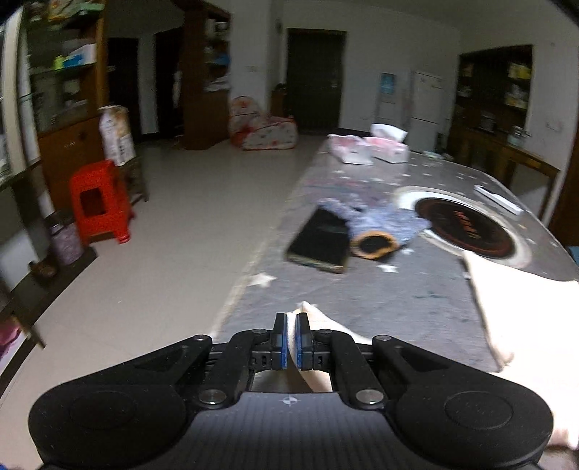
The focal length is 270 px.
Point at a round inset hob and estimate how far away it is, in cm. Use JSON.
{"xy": [457, 224], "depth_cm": 44.6}
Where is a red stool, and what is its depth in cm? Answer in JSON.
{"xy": [99, 176], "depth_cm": 125.4}
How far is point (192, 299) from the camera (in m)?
1.167
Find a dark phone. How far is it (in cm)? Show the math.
Location: (322, 243)
Edge pixels: (299, 233), (349, 247)
Apparent size = sqrt((349 - 299)^2 + (247 - 233)^2) = 52 px
Actual size: about 6.9 cm
Depth = focal length * actual size / apparent size = 270 * 6.9 / 52 = 35.8 cm
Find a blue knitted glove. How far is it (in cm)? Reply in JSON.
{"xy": [376, 230], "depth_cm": 30.7}
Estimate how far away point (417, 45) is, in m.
3.154
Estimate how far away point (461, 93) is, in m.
3.335
